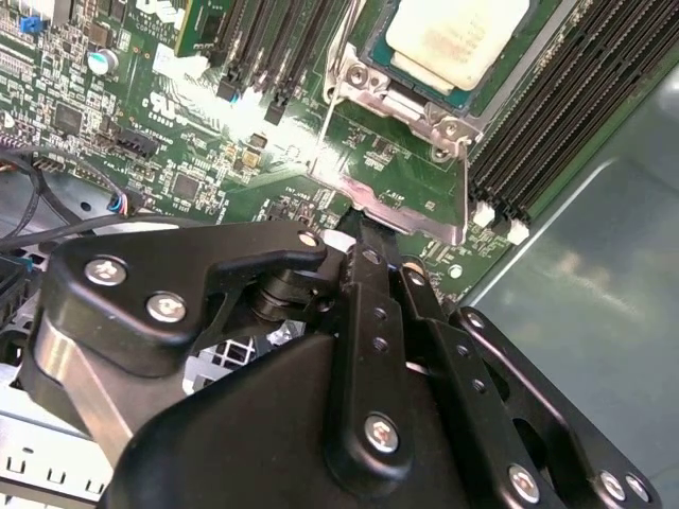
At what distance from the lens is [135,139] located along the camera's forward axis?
0.194 metres

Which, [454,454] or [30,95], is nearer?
[454,454]

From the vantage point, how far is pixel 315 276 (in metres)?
0.115

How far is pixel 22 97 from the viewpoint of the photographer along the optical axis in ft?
0.608

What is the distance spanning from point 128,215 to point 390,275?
0.446 feet

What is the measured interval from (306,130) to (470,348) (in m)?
0.129

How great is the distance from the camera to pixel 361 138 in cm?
19.2

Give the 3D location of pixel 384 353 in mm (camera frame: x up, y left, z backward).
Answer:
(-19, -9, -81)

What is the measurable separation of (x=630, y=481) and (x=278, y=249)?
0.089 meters

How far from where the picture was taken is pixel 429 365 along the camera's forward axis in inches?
3.67

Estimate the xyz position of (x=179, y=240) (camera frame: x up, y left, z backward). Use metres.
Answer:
(0.003, 0.032, -0.087)

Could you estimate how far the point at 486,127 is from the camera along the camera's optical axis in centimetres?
18.5

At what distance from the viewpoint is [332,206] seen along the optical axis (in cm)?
21.2

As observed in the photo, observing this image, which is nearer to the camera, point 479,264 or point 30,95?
point 30,95

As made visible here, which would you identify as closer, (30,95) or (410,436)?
(410,436)

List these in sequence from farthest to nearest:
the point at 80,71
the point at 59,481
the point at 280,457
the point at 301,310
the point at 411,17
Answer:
1. the point at 59,481
2. the point at 80,71
3. the point at 411,17
4. the point at 301,310
5. the point at 280,457

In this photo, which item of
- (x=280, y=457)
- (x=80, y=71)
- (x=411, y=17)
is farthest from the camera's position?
(x=80, y=71)

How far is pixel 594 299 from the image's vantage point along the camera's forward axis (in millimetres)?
217

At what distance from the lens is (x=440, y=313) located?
0.374 feet

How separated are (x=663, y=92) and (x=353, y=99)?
129mm

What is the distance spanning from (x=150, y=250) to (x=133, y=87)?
0.136 meters

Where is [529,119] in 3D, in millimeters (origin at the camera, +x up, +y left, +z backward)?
(59, -85, -185)
